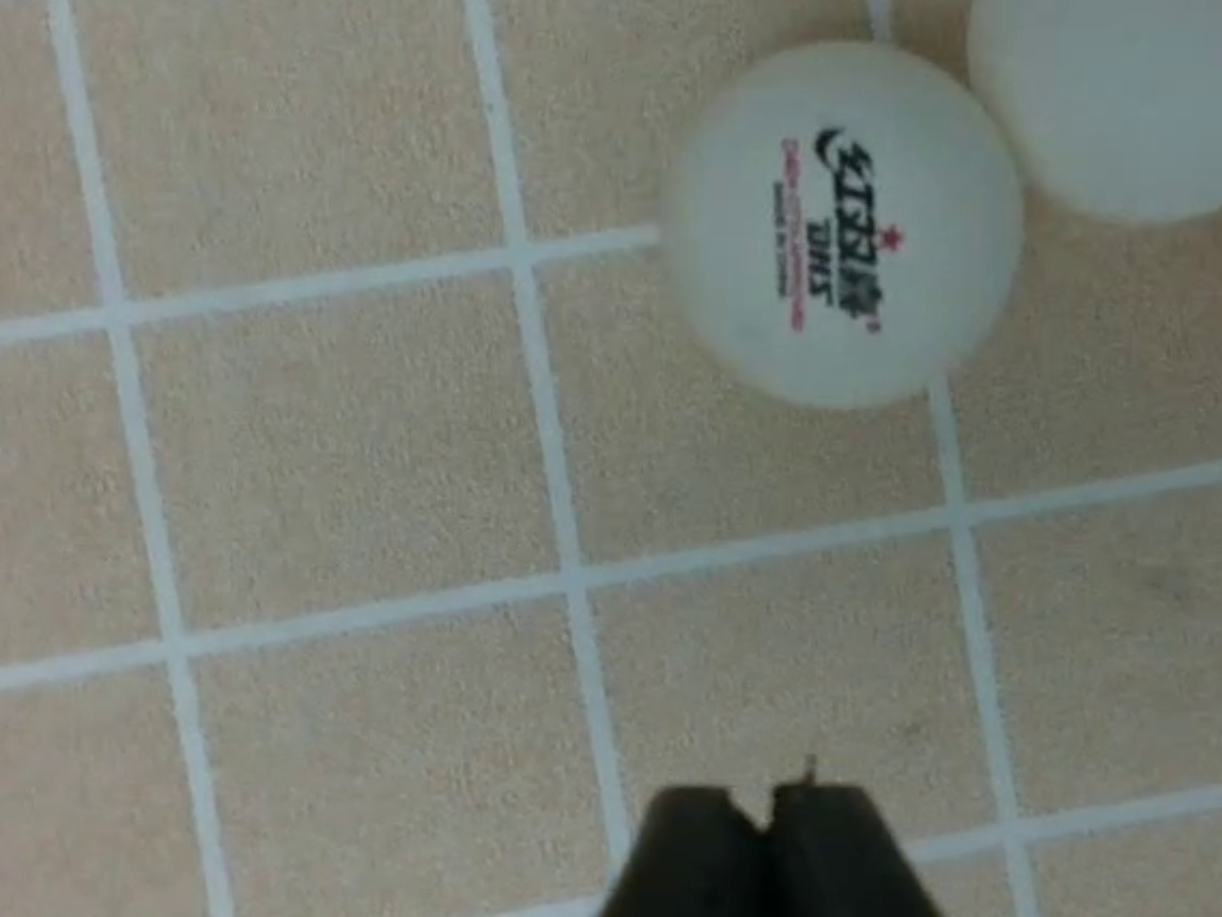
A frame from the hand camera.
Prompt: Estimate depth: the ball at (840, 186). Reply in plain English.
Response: The ball at (840, 186) is at a depth of 19.1 cm.

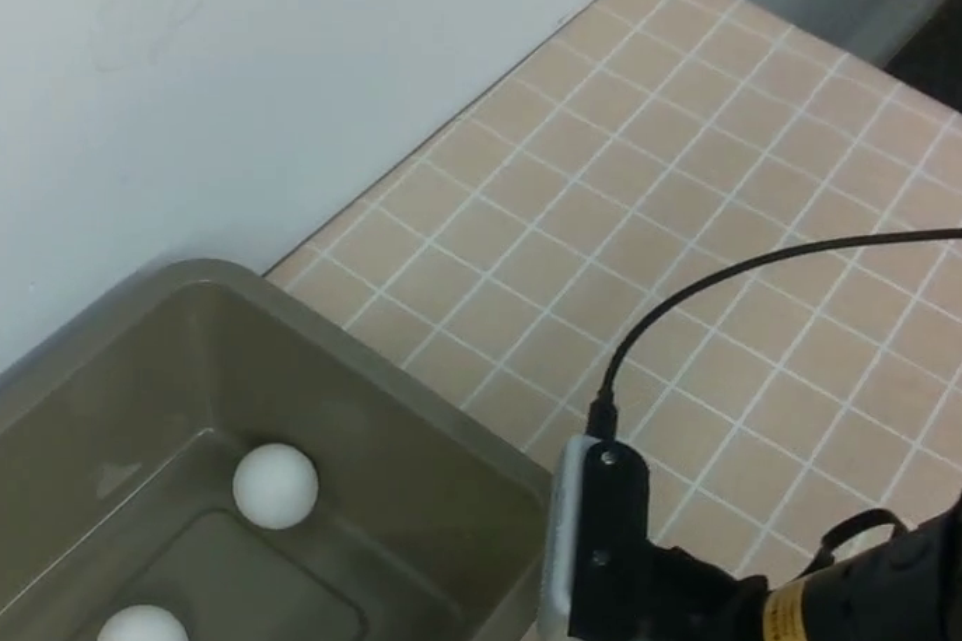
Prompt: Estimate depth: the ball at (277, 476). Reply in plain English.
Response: The ball at (277, 476) is at a depth of 57.0 cm.

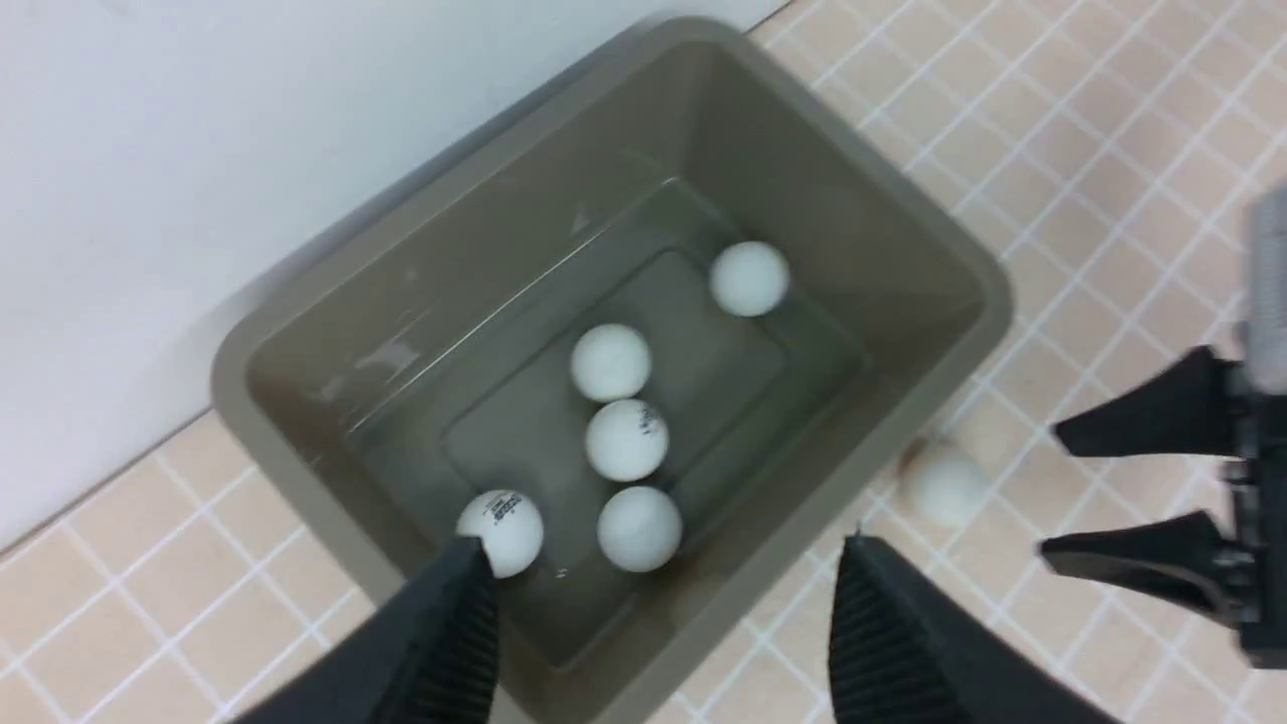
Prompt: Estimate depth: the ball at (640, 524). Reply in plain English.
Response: The ball at (640, 524) is at a depth of 40.4 cm.

